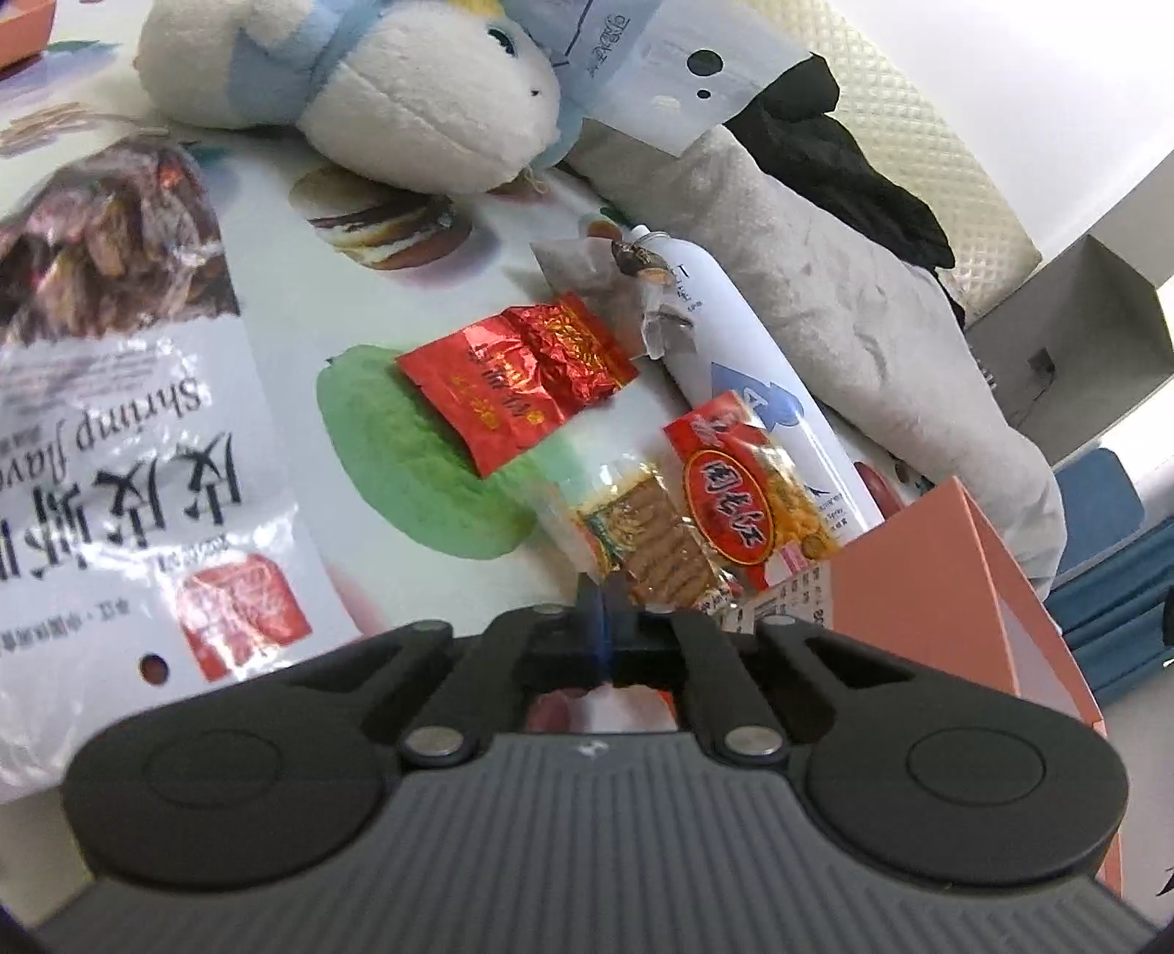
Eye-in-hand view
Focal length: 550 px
The width of the crinkled red foil snack packet at (507, 379) is five centimetres.
Between the crinkled red foil snack packet at (507, 379) and the white bottle, the one that lies farther from the camera is the white bottle.
The 3D distance between the crinkled red foil snack packet at (507, 379) and the plush toy at (417, 94) comes to thirteen centimetres.
